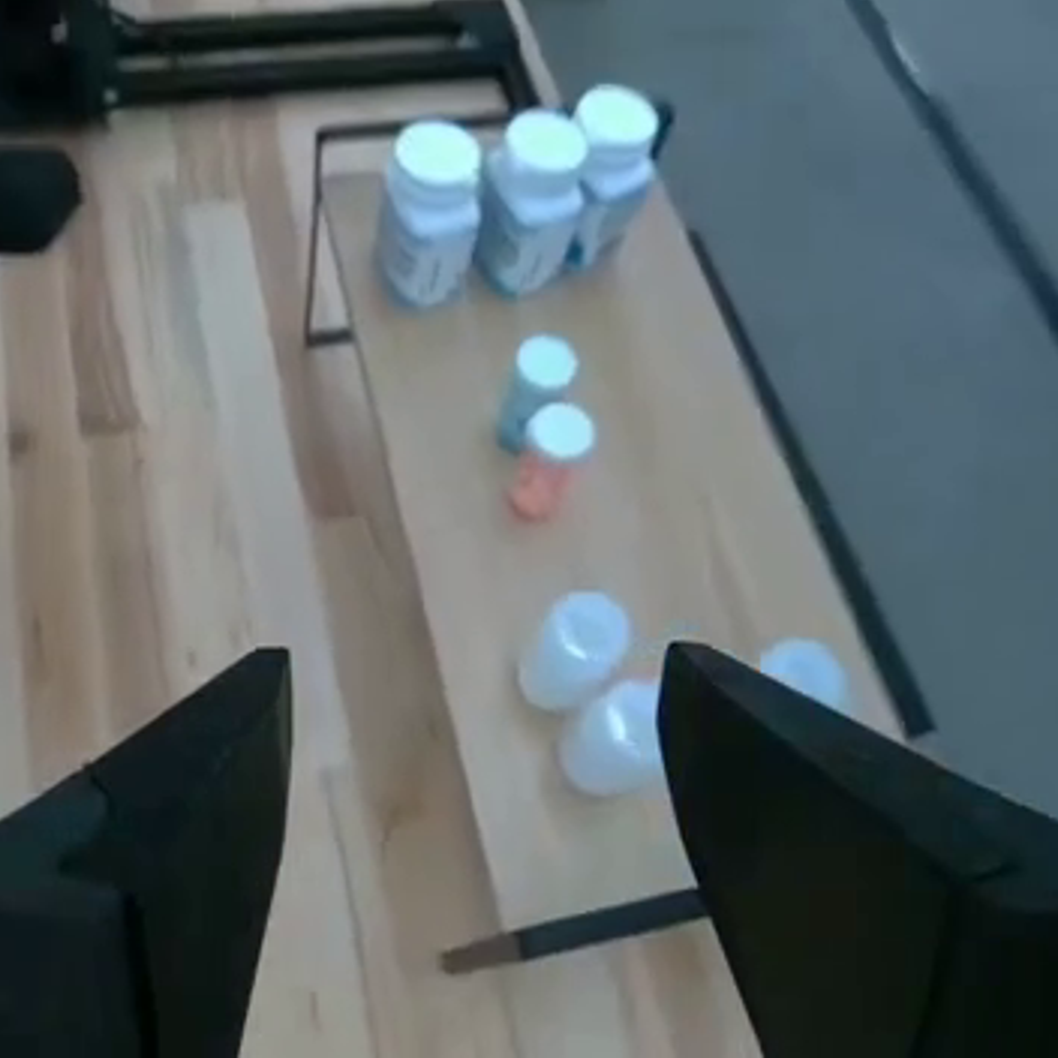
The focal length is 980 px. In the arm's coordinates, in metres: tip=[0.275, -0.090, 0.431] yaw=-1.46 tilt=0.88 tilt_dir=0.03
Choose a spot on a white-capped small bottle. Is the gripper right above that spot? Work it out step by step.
White-capped small bottle: at (431, 181)
Going straight down, the gripper lands at: (322, 994)
Error right in the image: about 0.029 m
Error up in the image: about 0.312 m
Image right, in the arm's axes = (cos(yaw), sin(yaw)) = (cos(-1.46), sin(-1.46)) = (0.111, -0.994)
Image up, in the arm's axes = (-sin(yaw), cos(yaw)) = (0.994, 0.111)
Move = error right * image right + error up * image up = 0.029 * (0.111, -0.994) + 0.312 * (0.994, 0.111) = (0.313, 0.006) m
Target = tip + move = (0.275, -0.090) + (0.313, 0.006) = (0.588, -0.084) m
Distance to move = sqrt(0.313^2 + 0.006^2) = 0.313 m
Lined up (within 0.02 m)? 0.313 >= 0.02, so no
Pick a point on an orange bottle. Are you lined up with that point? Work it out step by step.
Orange bottle: at (560, 440)
Going straight down, the gripper lands at: (322, 994)
Error right in the image: about 0.085 m
Error up in the image: about 0.196 m
Image right, in the arm's axes = (cos(yaw), sin(yaw)) = (cos(-1.46), sin(-1.46)) = (0.111, -0.994)
Image up, in the arm's axes = (-sin(yaw), cos(yaw)) = (0.994, 0.111)
Move = error right * image right + error up * image up = 0.085 * (0.111, -0.994) + 0.196 * (0.994, 0.111) = (0.204, -0.063) m
Target = tip + move = (0.275, -0.090) + (0.204, -0.063) = (0.479, -0.153) m
Distance to move = sqrt(0.204^2 + (-0.063)^2) = 0.214 m
Lined up (within 0.02 m)? 0.214 >= 0.02, so no
